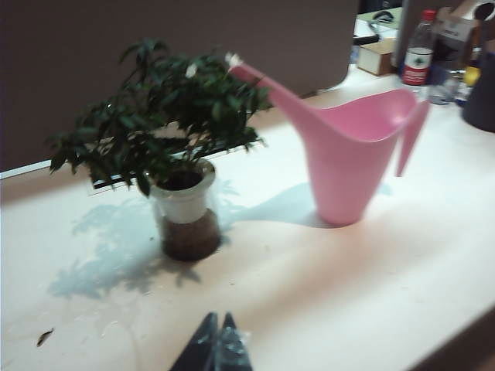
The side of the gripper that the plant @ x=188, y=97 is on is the left.
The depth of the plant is 38.7 cm.
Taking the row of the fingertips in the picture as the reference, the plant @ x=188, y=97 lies above it.
